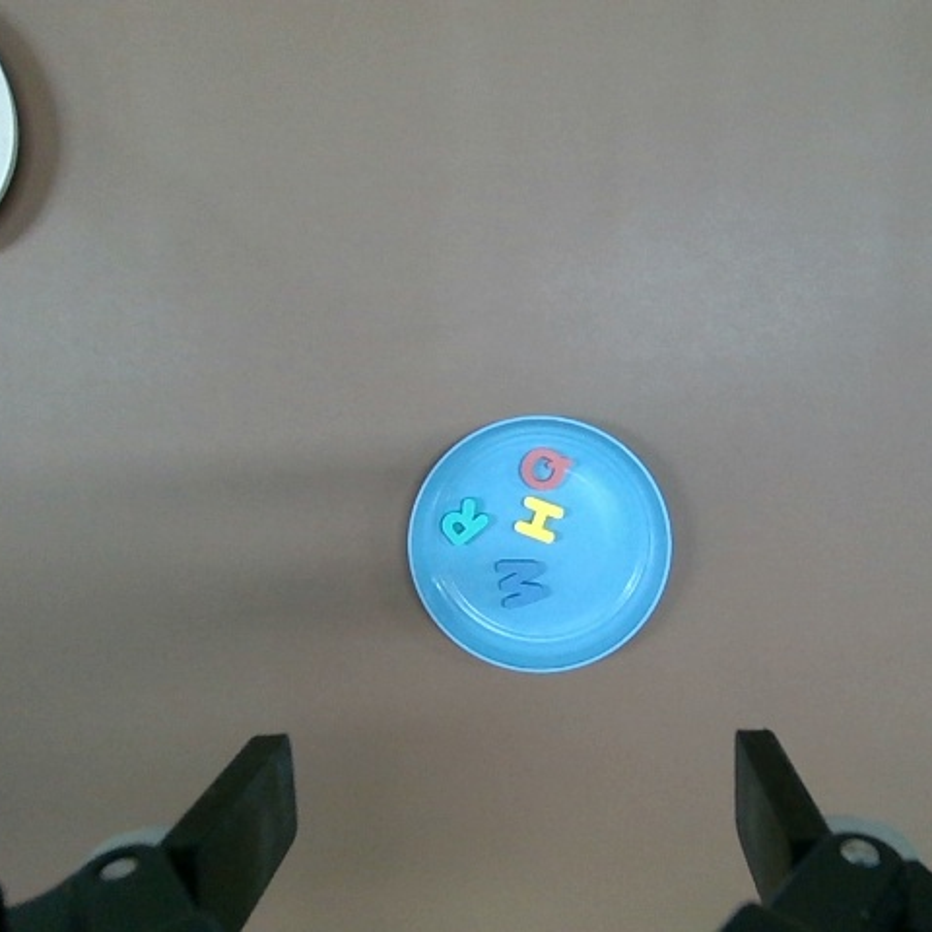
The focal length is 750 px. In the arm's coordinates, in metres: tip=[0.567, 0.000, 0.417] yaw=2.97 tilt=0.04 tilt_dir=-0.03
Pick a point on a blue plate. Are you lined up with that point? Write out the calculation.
Blue plate: at (542, 542)
Spot straight below the gripper: (565, 481)
Offset right in the picture ≈ -0.018 m
Offset up in the picture ≈ -0.048 m
Picture right, in the arm's axes = (cos(yaw), sin(yaw)) = (cos(2.97), sin(2.97)) = (-0.985, 0.171)
Picture up, in the arm's axes = (-sin(yaw), cos(yaw)) = (-0.171, -0.985)
Move = offset right × picture right + offset up × picture up = -0.018 × (-0.985, 0.171) + (-0.048) × (-0.171, -0.985) = (0.026, 0.044) m
Goal = tip + move = (0.567, 0.000) + (0.026, 0.044) = (0.593, 0.044) m
Distance to move = √(0.026² + 0.044²) = 0.051 m
Lined up (within 0.02 m)? 0.051 ≥ 0.02, so no
